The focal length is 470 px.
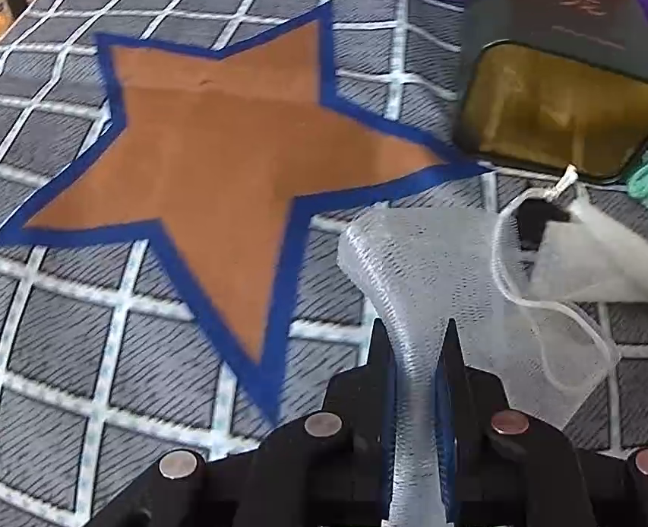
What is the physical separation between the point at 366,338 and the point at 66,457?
11.1cm

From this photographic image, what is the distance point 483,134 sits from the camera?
17.2 centimetres

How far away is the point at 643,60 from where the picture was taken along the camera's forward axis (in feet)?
0.42

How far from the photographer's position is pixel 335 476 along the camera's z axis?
7.2 centimetres

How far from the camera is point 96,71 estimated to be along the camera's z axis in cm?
19.9

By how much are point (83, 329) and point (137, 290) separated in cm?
2.5

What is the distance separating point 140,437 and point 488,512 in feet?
0.37

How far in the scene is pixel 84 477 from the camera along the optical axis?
5.01 inches

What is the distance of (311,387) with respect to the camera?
14.2 cm

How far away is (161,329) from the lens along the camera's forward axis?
15.0 cm

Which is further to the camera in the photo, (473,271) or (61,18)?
(61,18)

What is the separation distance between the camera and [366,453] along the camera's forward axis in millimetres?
75

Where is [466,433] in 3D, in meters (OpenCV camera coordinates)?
(0.024, 0.031, 0.077)

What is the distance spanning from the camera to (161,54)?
203 millimetres

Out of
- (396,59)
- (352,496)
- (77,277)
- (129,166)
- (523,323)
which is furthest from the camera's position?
(396,59)

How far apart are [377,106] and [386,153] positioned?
2.5cm

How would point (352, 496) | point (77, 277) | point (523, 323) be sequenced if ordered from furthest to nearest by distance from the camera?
point (77, 277) → point (523, 323) → point (352, 496)

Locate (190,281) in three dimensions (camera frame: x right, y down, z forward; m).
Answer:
(-0.046, 0.007, 0.157)

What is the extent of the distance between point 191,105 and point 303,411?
0.13 metres

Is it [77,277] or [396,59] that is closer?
[77,277]

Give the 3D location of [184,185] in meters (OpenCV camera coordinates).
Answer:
(-0.054, -0.029, 0.173)

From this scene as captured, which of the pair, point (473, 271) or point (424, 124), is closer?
point (473, 271)
